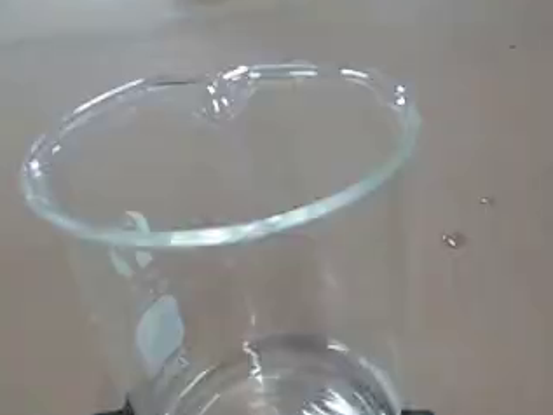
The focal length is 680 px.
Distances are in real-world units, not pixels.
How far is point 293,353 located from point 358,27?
352mm

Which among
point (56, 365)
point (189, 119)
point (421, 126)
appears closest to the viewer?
point (189, 119)

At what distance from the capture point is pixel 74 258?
0.281 metres

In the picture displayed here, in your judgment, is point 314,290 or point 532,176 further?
point 532,176

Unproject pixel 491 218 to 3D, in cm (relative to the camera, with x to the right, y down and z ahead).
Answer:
(8.5, 0.4, 26.4)

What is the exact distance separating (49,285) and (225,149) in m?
0.124

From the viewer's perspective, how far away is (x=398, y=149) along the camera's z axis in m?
0.270

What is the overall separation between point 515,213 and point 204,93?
146 millimetres

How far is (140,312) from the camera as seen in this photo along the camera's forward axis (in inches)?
6.84

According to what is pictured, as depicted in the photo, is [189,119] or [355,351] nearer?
[189,119]

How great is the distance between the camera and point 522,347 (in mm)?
204

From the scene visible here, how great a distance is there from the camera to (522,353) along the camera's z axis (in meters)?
0.203

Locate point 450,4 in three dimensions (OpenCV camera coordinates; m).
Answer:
(0.133, -0.156, 0.507)

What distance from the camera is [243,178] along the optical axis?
0.605ft

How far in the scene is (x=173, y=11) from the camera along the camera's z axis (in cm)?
59.8

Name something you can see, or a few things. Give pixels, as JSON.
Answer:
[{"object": "clear beaker", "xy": [243, 314]}]

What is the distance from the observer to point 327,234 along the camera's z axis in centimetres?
23.2

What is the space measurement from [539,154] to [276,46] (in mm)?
232
